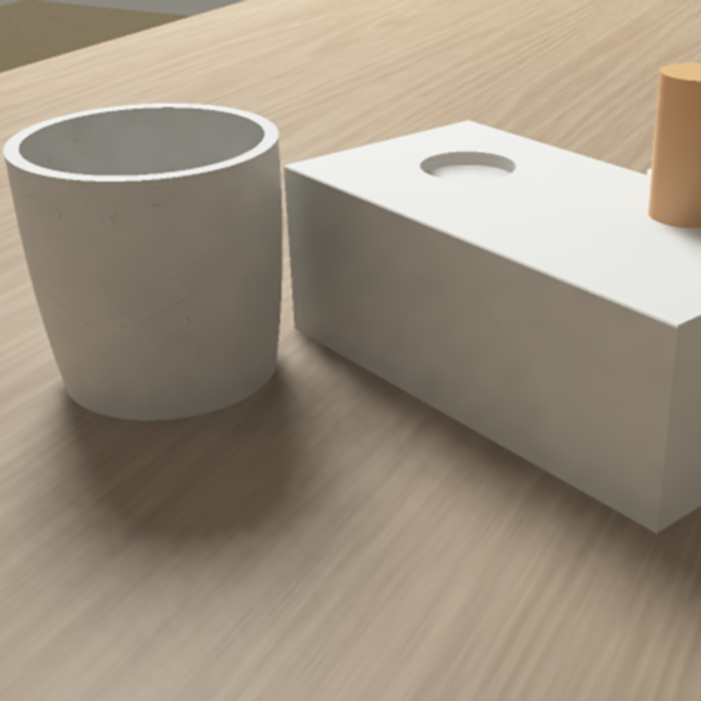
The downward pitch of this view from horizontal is 27 deg.
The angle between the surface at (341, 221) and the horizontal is 90 deg.
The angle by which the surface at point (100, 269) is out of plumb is 3 deg.
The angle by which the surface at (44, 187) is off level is 90 deg.
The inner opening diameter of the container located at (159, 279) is 7 centimeters.
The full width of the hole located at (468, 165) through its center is 3 centimeters.
